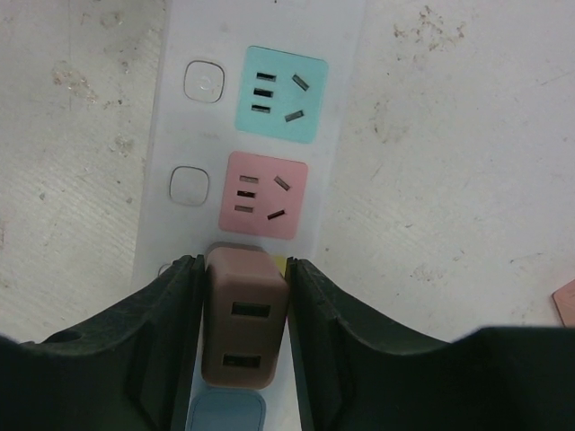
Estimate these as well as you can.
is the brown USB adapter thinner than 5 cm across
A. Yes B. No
A
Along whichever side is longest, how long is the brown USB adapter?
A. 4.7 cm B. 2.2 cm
A
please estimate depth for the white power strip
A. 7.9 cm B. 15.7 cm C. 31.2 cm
B
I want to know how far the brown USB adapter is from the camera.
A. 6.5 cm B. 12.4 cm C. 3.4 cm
B
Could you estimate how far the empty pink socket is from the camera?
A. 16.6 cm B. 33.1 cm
A
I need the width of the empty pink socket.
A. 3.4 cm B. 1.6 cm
A
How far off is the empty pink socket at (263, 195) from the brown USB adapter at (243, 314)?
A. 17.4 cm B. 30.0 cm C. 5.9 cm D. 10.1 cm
C
